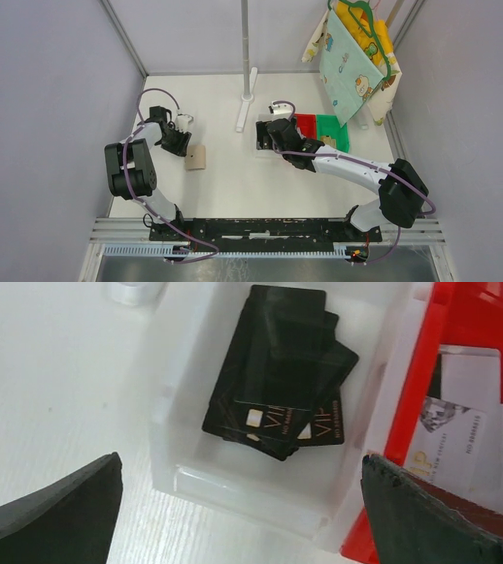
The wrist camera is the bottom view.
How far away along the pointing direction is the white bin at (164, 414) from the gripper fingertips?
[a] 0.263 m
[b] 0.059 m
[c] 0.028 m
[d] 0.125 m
[b]

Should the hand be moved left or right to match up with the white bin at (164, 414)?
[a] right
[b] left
[b]

